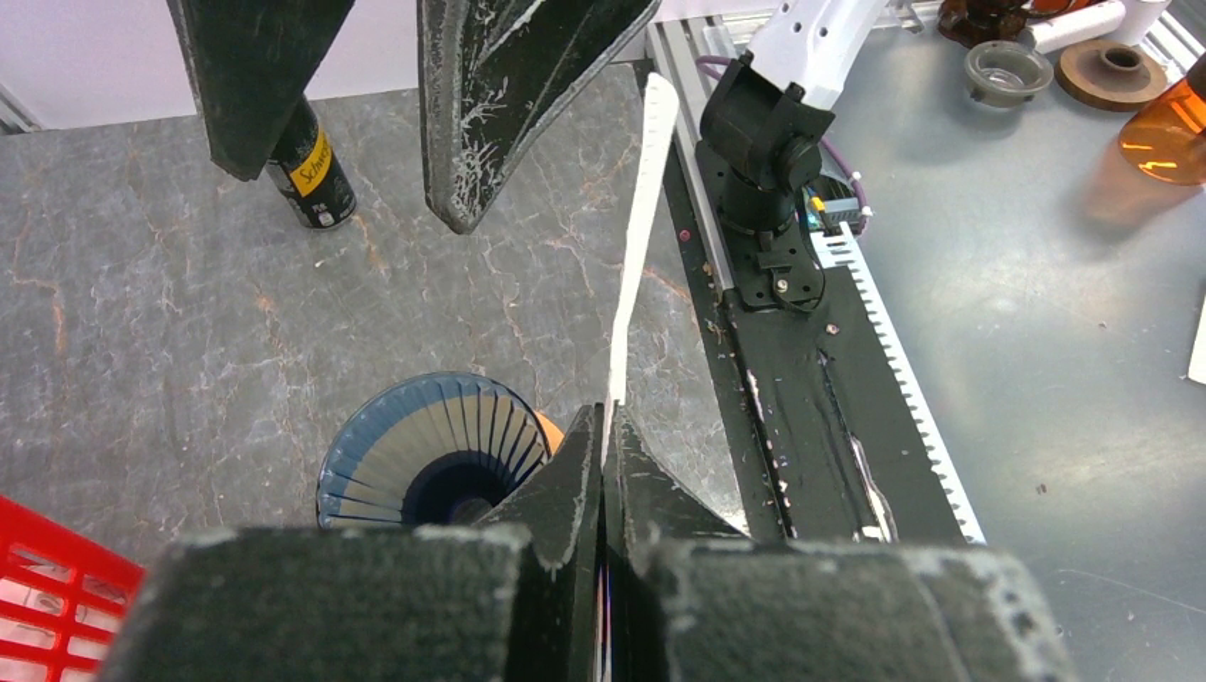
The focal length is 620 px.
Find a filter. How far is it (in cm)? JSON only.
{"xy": [441, 446], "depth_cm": 29.9}
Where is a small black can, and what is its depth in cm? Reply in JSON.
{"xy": [307, 176], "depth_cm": 51.4}
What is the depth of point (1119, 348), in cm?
48.7
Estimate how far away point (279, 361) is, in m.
0.504
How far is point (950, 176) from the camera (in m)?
0.585
